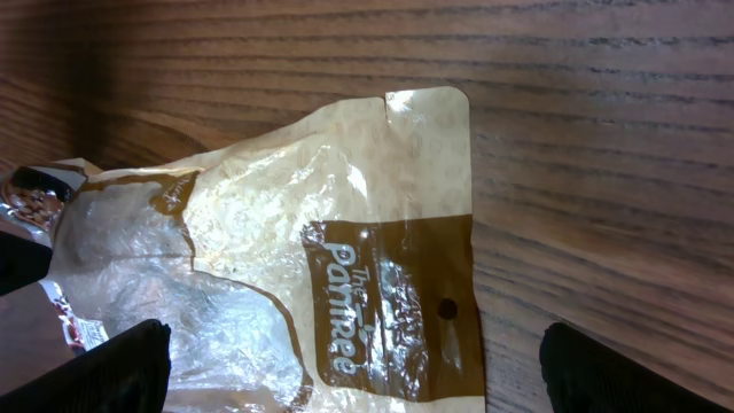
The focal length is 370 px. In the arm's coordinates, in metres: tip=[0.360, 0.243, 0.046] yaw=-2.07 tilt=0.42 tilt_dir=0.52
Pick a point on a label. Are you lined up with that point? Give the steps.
Label: pixel (398, 340)
Where the gripper would land: (406, 279)
Offset right in the picture ≈ -0.003 m
Offset up in the picture ≈ -0.024 m
Picture right, in the arm's axes = (cos(yaw), sin(yaw)) = (cos(-2.07), sin(-2.07)) = (-0.479, -0.878)
Picture up, in the arm's axes = (-sin(yaw), cos(yaw)) = (0.878, -0.479)
Move = offset right × picture right + offset up × picture up = -0.003 × (-0.479, -0.878) + (-0.024) × (0.878, -0.479) = (-0.020, 0.014) m
Target = tip + move = (0.360, 0.243) + (-0.020, 0.014) = (0.340, 0.257) m
Length of the move = √((-0.020)² + 0.014²) = 0.024 m
Lined up (within 0.02 m)? 0.024 ≥ 0.02, so no
